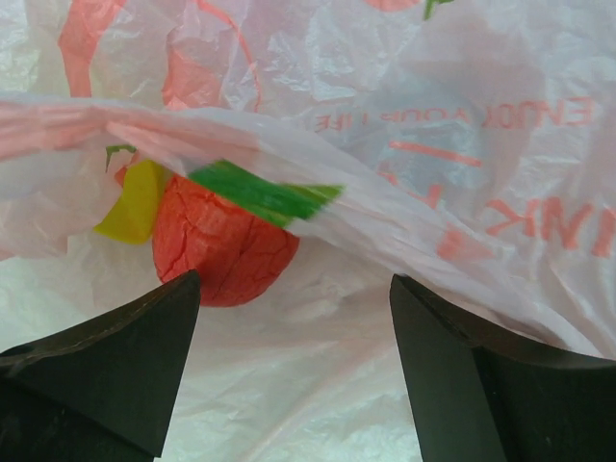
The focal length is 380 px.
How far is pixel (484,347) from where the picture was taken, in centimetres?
7.6 centimetres.
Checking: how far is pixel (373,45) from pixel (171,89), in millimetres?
103 millimetres.
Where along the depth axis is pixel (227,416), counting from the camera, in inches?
9.0 inches.
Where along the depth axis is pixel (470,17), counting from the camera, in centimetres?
18.6 centimetres.
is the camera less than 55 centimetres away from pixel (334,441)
Yep.
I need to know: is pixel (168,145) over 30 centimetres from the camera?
Nope.
